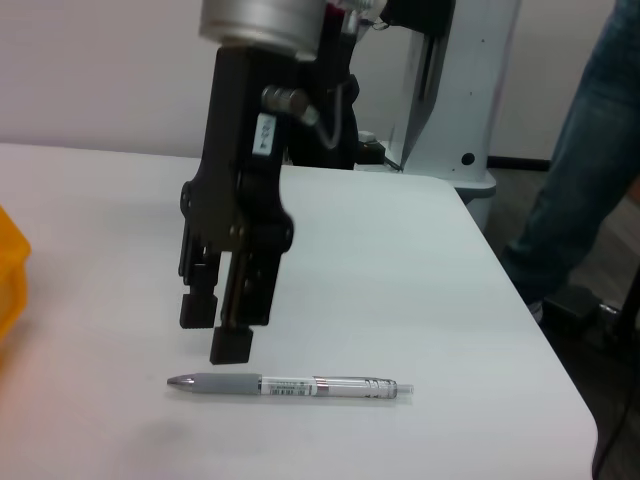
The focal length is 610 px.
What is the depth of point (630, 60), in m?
1.193
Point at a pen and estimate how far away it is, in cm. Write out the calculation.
Location: (289, 386)
Edge pixels: (167, 382), (412, 389)
Size in the image = √((412 - 167)² + (389 - 382)²) = 245 px
Actual size ≈ 15.3 cm
Depth = focal length × actual size / size in the image = 610 × 15.3 / 245 = 38.1 cm
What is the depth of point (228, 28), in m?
0.252
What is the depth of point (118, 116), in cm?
69.7
